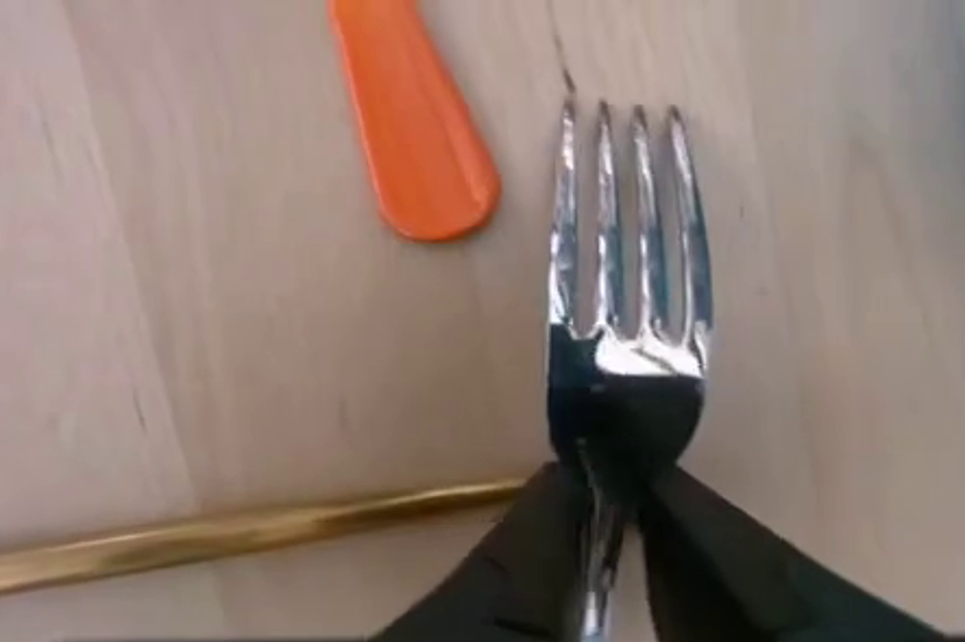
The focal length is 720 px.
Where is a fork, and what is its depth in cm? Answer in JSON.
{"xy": [628, 362], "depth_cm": 9.1}
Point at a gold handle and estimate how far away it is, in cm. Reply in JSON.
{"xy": [197, 540], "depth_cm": 9.8}
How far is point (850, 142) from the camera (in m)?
0.103
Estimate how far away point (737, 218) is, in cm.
10.2
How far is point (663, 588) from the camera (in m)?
0.088
